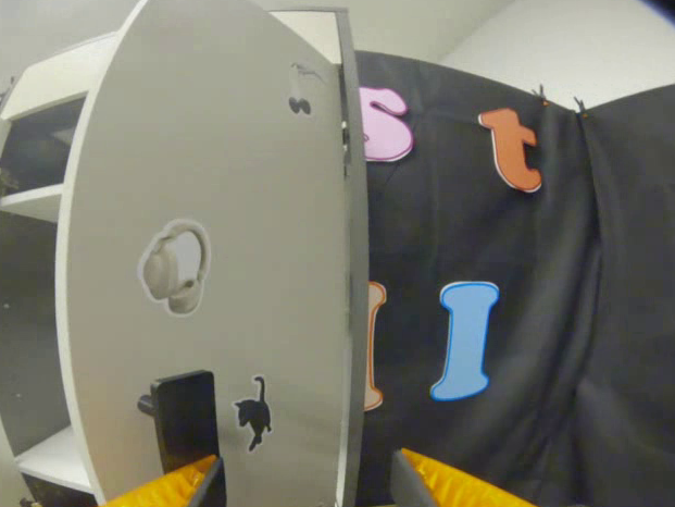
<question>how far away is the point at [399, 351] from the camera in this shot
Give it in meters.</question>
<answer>0.711 m</answer>
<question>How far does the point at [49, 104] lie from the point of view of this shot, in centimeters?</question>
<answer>33.0 cm</answer>
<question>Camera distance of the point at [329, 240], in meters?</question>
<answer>0.316 m</answer>
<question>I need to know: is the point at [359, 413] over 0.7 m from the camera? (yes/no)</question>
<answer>no</answer>
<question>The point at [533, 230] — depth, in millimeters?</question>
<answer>800 mm</answer>
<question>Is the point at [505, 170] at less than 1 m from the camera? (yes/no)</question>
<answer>yes</answer>
